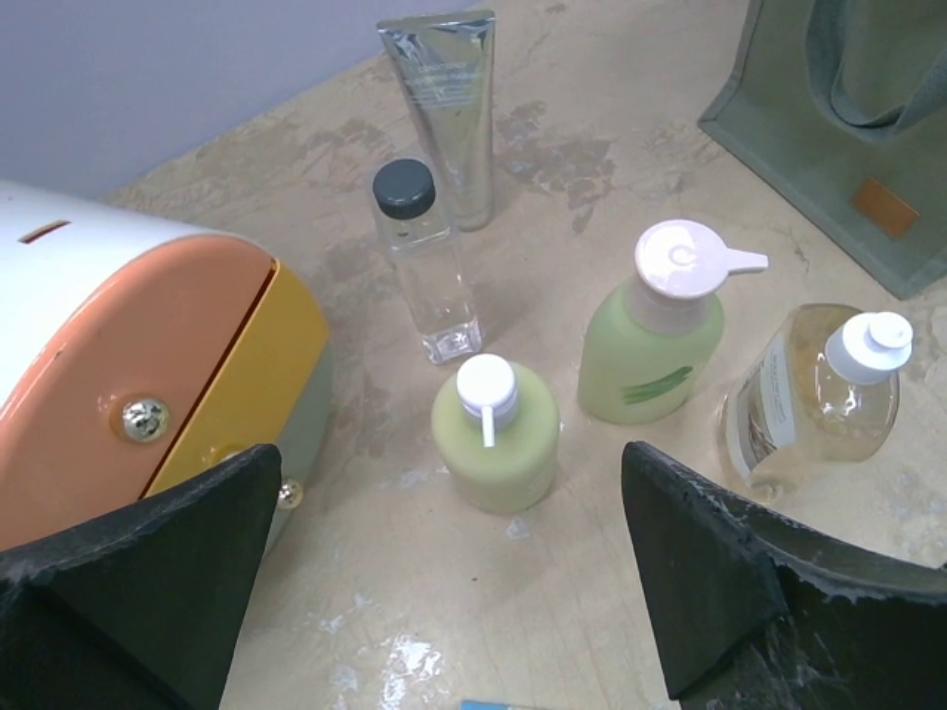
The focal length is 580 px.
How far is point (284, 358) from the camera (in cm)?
34.3
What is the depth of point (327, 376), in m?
0.41
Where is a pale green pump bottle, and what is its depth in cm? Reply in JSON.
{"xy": [656, 332], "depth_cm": 32.0}
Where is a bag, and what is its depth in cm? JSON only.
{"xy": [830, 107], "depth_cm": 37.9}
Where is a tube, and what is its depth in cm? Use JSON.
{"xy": [438, 52], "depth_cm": 38.1}
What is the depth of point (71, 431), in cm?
23.0
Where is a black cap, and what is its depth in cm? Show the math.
Location: (403, 185)
Endpoints: (375, 196), (433, 182)
Span in the image = √((433 - 375)² + (196 - 182)²) = 60 px
Real span ≈ 3.4 cm
Distance = focal length × real span / span in the image = 580 × 3.4 / 60 = 32.9 cm
